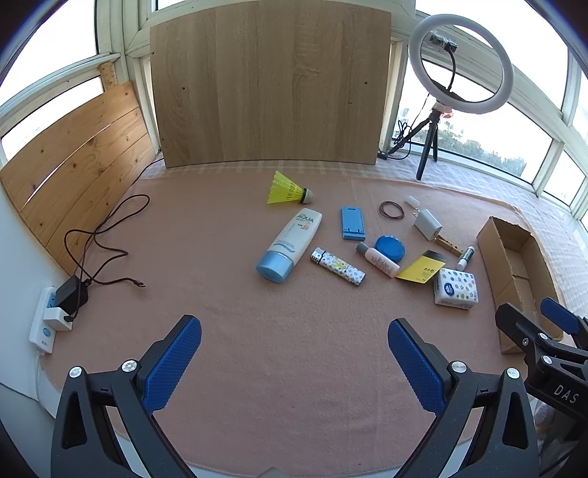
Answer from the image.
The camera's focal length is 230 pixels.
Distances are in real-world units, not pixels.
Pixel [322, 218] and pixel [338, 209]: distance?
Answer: 0.041 m
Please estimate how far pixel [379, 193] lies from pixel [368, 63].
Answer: 0.303 m
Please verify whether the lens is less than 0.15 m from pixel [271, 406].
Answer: no
